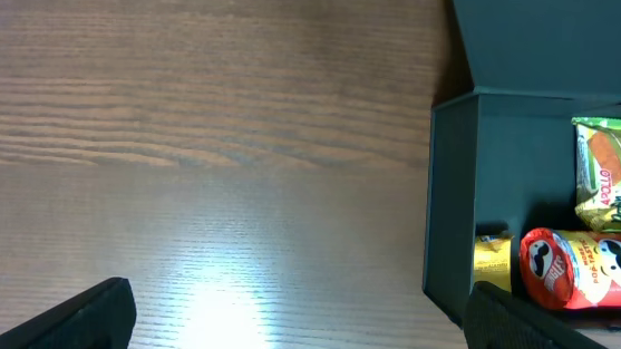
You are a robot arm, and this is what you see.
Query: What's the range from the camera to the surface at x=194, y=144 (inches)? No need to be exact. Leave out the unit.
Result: 13
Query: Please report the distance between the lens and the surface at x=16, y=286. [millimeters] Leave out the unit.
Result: 331
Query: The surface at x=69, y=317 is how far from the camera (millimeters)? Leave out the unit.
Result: 70
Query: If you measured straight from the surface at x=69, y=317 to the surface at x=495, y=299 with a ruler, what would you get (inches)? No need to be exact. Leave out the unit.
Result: 4
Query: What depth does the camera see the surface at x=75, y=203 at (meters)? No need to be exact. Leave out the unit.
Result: 0.33
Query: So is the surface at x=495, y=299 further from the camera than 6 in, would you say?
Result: no
